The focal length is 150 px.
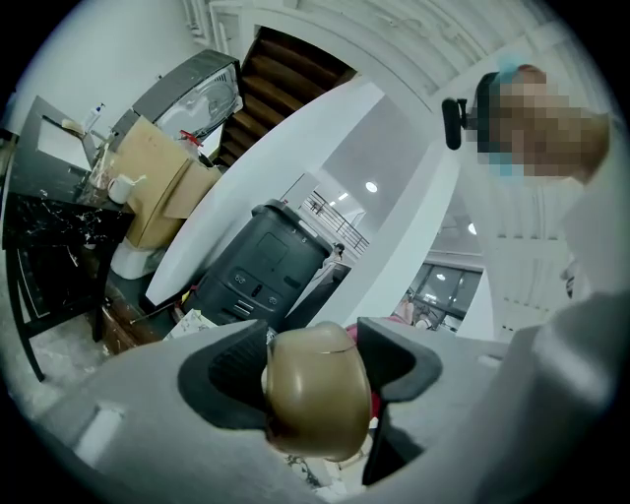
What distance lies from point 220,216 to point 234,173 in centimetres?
24.3

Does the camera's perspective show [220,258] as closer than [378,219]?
Yes

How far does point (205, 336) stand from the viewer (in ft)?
0.223

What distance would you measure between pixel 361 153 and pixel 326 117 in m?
4.178

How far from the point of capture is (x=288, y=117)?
681 millimetres

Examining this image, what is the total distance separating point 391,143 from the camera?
3315 mm

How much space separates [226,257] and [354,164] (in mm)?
5303

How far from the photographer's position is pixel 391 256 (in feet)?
2.075

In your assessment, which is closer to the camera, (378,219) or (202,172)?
(202,172)

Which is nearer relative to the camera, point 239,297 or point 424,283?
point 239,297

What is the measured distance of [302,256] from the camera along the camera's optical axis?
0.879 meters

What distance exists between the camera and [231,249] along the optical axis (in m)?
0.797

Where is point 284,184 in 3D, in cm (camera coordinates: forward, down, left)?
(156.4, -73.5, 33.1)

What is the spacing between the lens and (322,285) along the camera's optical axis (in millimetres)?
1236

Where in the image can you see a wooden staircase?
[286,79]

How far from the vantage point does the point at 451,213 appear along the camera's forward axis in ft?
12.318

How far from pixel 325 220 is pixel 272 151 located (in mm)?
5280

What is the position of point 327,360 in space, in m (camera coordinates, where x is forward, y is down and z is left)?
(0.088, 0.076, -0.009)
